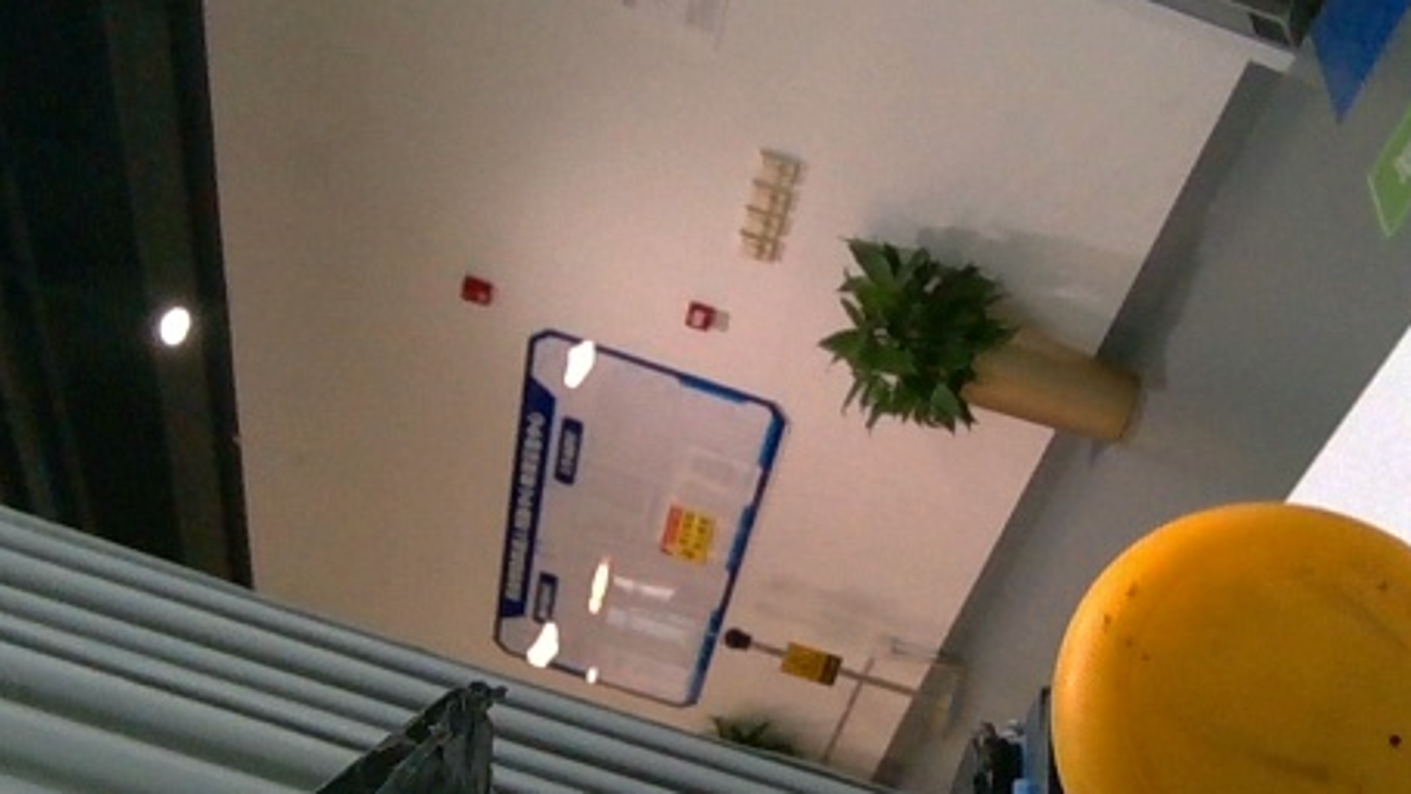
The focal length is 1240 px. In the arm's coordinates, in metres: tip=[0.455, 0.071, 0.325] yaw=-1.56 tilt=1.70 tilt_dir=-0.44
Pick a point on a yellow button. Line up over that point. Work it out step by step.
Yellow button: pixel (1304, 745)
Spot straight below the gripper: (1043, 749)
Gap right in the image ≈ 0.009 m
Gap up in the image ≈ -0.011 m
Image right, in the arm's axes = (cos(yaw), sin(yaw)) = (cos(-1.56), sin(-1.56)) = (0.011, -1.000)
Image up, in the arm's axes = (-sin(yaw), cos(yaw)) = (1.000, 0.011)
Move = gap right · image right + gap up · image up = 0.009 · (0.011, -1.000) + (-0.011) · (1.000, 0.011) = (-0.011, -0.009) m
Goal = tip + move = (0.455, 0.071) + (-0.011, -0.009) = (0.444, 0.062) m
Length of the move = √((-0.011)² + (-0.009)²) = 0.014 m
Lined up already (within 0.02 m)? 0.014 < 0.02, so yes
